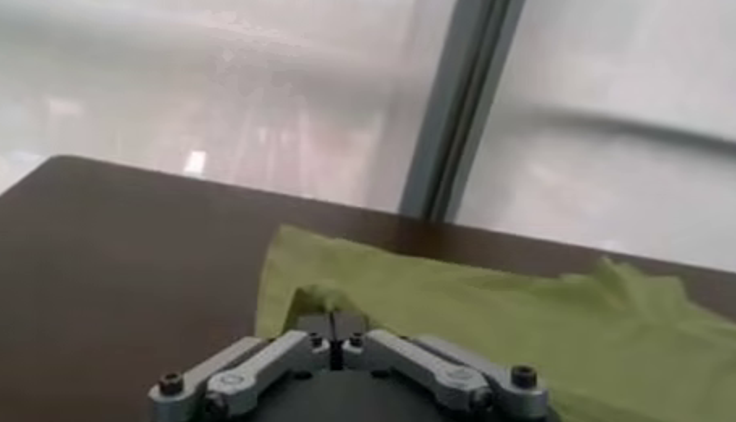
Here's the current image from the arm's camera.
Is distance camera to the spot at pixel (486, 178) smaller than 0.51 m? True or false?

false

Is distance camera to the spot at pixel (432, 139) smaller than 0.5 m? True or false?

false

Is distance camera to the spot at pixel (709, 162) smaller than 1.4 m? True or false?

true

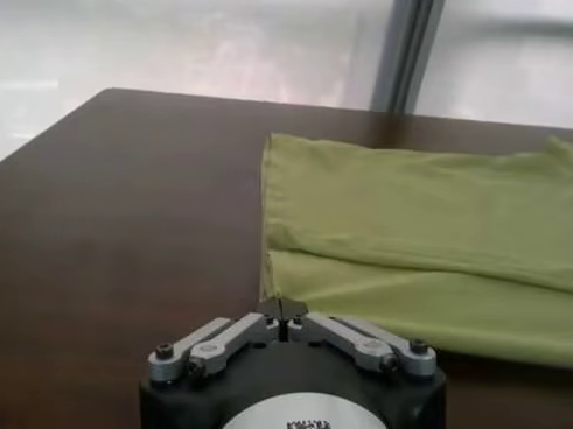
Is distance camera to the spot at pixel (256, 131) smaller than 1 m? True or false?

true

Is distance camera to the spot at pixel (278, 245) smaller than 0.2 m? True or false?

false

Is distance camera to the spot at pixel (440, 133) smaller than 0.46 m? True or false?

false

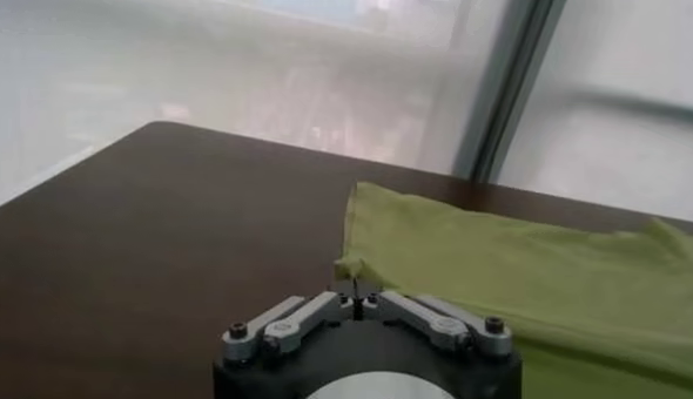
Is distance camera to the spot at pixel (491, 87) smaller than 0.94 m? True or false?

true

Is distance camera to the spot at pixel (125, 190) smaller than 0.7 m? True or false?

true

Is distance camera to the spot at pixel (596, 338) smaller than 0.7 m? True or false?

true

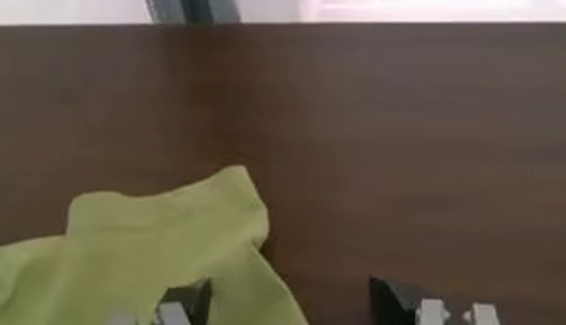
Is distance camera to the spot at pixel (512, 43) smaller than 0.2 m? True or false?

false

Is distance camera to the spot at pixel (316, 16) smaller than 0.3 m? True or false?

false

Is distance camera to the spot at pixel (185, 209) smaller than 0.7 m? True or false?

true

